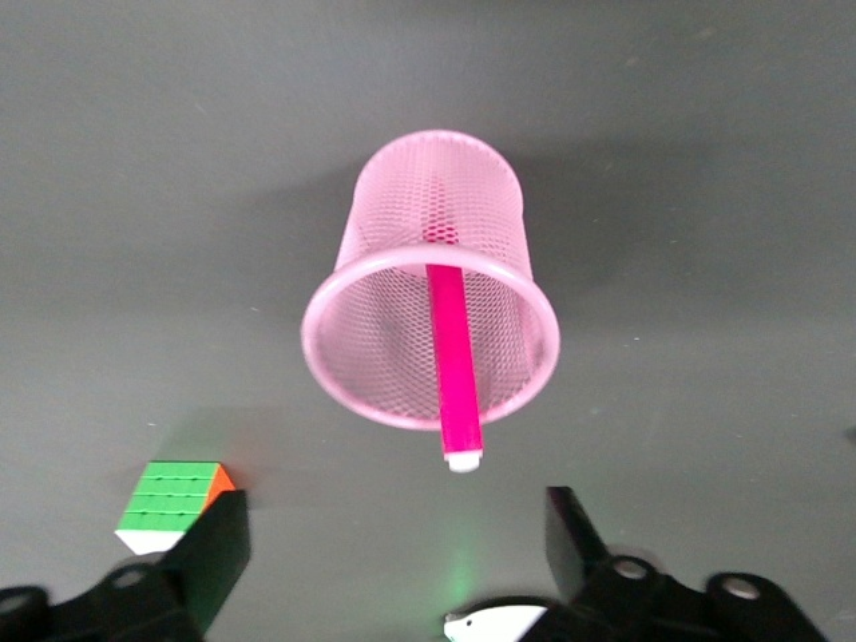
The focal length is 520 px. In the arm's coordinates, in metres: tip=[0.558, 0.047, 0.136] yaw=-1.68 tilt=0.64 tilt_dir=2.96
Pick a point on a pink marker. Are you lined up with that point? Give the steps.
Pink marker: at (455, 376)
Where the gripper would land, going straight down: (424, 266)
Gap right in the picture ≈ 0.016 m
Gap up in the picture ≈ 0.011 m, after correcting for the viewing angle (in raw pixels, the point is below the landing spot)
Picture right, in the arm's axes = (cos(yaw), sin(yaw)) = (cos(-1.68), sin(-1.68)) = (-0.109, -0.994)
Picture up, in the arm's axes = (-sin(yaw), cos(yaw)) = (0.994, -0.109)
Move = gap right · picture right + gap up · picture up = 0.016 · (-0.109, -0.994) + 0.011 · (0.994, -0.109) = (0.009, -0.017) m
Goal = tip + move = (0.558, 0.047) + (0.009, -0.017) = (0.567, 0.030) m
Length of the move = √(0.009² + (-0.017)²) = 0.019 m
Lined up (within 0.02 m)? 0.019 < 0.02, so yes
